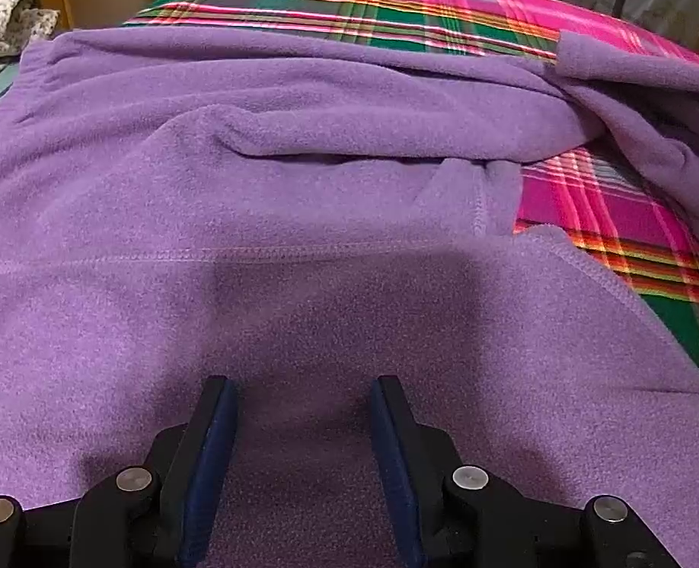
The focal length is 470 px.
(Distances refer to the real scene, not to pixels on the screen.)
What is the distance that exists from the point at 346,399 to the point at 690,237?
197mm

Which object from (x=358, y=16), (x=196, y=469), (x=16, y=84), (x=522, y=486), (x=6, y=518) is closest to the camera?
(x=6, y=518)

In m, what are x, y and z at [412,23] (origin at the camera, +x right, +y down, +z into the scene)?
(0.051, -0.197, 0.316)

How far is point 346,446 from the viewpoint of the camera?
11.3 cm

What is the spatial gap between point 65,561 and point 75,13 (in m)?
0.95

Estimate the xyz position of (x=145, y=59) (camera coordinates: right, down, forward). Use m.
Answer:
(-0.101, -0.113, 0.201)

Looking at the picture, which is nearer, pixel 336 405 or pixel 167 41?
pixel 336 405

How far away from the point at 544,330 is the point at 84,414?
13.1cm

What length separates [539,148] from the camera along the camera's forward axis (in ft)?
0.66

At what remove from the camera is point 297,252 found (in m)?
0.14

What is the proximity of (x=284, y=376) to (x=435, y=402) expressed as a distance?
0.04m

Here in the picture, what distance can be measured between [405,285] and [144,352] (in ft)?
0.25

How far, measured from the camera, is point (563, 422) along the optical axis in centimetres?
11.5

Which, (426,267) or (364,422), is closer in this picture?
(364,422)

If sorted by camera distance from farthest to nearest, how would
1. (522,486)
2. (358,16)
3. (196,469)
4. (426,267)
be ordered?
1. (358,16)
2. (426,267)
3. (522,486)
4. (196,469)

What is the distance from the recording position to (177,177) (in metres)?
0.15

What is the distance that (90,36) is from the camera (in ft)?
0.64

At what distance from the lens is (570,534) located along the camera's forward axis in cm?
6.9

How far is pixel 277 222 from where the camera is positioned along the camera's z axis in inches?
5.92

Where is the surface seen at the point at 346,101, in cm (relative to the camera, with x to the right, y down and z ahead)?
(-0.1, -7.4, 18.2)

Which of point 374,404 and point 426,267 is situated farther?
point 426,267

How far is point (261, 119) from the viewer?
16.7 cm

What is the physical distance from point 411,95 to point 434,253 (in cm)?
8.2
